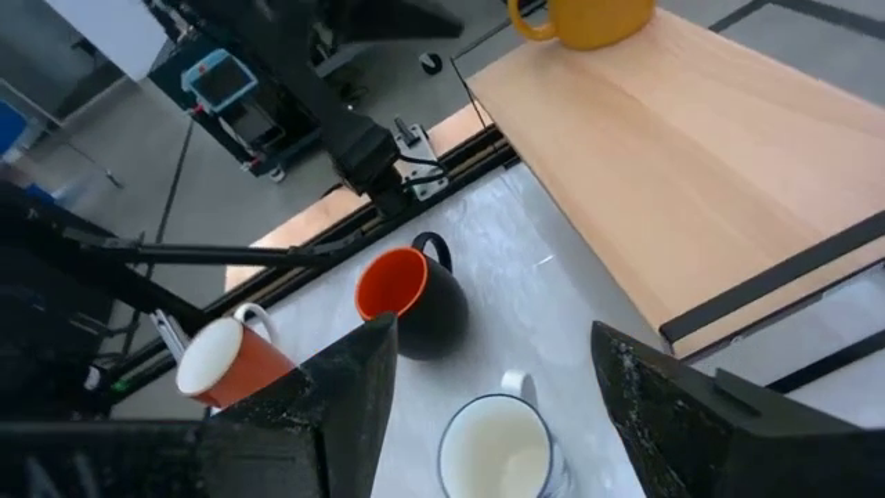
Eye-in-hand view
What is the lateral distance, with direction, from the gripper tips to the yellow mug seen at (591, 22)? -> 13 centimetres right.
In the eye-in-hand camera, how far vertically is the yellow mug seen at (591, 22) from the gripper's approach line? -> 11 centimetres up.
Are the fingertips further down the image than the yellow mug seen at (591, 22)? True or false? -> True.
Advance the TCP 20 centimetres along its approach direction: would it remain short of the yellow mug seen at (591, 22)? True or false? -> True.
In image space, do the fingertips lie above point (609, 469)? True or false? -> True.
